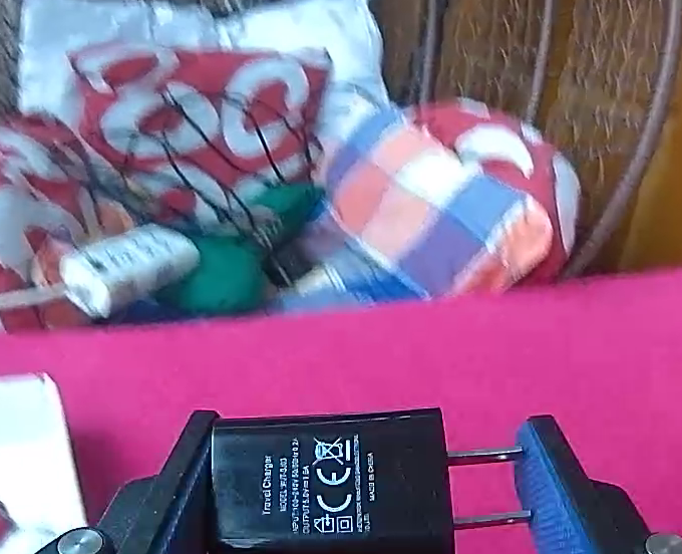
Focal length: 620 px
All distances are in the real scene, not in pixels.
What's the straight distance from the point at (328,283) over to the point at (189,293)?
~15.3 centimeters
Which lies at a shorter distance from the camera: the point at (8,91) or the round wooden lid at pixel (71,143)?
not in view
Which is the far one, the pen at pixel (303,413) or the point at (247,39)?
pen not visible
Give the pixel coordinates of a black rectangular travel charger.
(328,492)
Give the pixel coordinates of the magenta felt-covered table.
(579,347)
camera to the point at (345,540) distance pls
~9.0 centimeters
